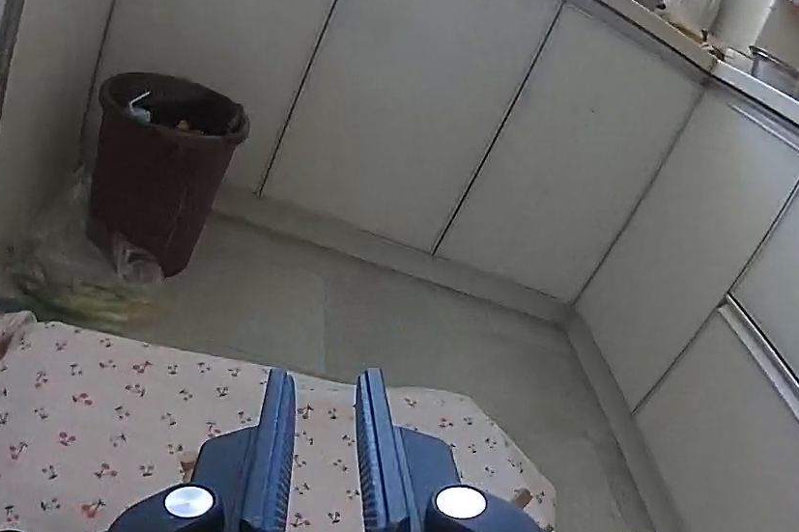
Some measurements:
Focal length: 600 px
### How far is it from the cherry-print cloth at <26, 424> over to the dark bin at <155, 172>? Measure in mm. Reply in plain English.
About 552mm, straight-line.

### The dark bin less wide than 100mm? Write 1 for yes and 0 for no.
0

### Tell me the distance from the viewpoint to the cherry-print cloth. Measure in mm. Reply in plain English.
Looks like 407mm.

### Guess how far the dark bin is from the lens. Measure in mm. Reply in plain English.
That's 897mm.

